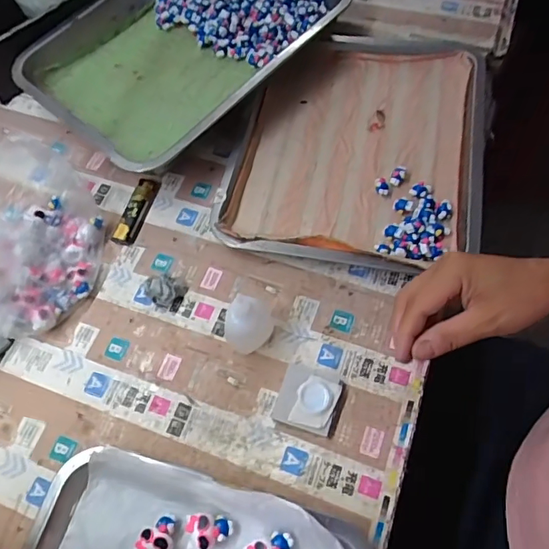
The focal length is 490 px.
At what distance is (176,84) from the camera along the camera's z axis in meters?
0.576

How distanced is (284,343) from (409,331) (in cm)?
12.8

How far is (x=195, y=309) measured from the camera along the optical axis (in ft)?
1.549

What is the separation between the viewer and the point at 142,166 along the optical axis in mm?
489

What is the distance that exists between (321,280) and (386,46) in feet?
0.963

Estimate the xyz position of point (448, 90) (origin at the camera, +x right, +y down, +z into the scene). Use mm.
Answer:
(197, -208, 552)

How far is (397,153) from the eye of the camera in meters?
0.529

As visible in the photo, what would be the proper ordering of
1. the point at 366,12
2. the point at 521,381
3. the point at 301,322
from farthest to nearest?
the point at 366,12 → the point at 521,381 → the point at 301,322

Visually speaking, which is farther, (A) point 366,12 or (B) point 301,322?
(A) point 366,12

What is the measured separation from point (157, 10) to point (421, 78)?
1.087 feet

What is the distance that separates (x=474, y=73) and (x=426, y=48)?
0.211 feet

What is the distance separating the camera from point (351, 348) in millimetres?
442

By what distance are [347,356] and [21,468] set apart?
11.68 inches

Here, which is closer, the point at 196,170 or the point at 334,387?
the point at 334,387

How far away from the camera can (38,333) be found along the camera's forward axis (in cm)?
46.4

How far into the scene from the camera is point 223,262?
49.2cm

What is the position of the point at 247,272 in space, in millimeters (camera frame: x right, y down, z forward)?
(-27, -2, 487)

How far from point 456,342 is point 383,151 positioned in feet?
0.835

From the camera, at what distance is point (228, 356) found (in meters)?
0.447

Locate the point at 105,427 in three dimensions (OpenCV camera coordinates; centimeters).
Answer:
(-14.8, 13.4, 42.6)

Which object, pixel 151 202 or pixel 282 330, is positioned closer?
pixel 282 330

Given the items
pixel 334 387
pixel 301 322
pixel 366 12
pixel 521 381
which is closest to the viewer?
pixel 334 387

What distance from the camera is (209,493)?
0.373 meters
